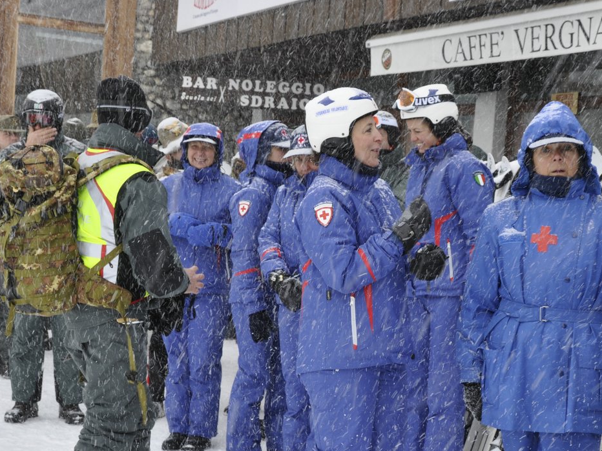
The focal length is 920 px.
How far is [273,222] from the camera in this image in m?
5.05

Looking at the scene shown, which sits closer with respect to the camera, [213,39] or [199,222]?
[199,222]

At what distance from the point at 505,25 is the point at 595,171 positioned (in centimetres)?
398

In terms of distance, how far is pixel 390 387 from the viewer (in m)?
3.63

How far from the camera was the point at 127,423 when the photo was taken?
12.7ft

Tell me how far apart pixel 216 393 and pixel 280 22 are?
212 inches

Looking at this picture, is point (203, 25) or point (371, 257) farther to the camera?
point (203, 25)

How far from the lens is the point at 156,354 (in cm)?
643

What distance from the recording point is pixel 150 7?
562 inches

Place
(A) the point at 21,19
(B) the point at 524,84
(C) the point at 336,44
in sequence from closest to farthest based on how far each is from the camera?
(B) the point at 524,84, (C) the point at 336,44, (A) the point at 21,19

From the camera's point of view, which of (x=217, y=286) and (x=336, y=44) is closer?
(x=217, y=286)

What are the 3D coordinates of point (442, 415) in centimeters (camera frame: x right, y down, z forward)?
(74, 100, 476)

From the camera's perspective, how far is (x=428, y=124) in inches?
193

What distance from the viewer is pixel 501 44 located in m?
7.29

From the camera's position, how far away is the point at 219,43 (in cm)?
1156

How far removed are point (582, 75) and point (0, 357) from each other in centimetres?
579

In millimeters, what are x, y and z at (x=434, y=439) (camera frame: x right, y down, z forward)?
(701, 1125, 4761)

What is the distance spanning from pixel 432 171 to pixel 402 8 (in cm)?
375

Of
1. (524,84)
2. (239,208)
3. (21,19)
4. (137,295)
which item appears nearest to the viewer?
(137,295)

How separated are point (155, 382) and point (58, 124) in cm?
250

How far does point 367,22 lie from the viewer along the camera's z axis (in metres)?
8.73

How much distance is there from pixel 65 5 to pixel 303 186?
34.8 ft

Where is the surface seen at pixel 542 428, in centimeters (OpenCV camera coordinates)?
(90, 76, 335)
